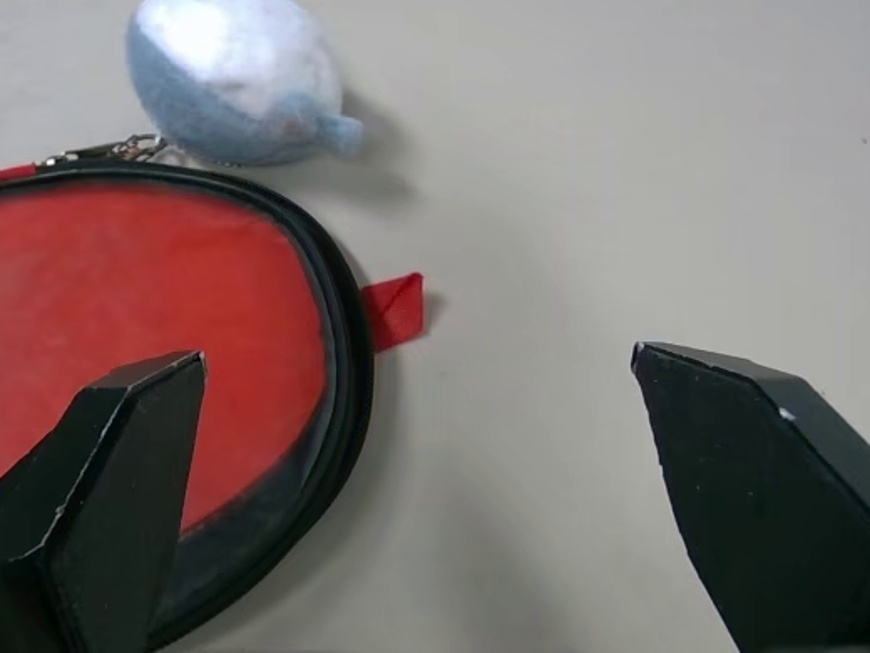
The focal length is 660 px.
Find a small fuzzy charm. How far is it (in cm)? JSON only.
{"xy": [230, 62], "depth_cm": 21.6}
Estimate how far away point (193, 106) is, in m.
0.223
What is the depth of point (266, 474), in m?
0.175
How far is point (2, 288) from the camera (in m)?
0.219
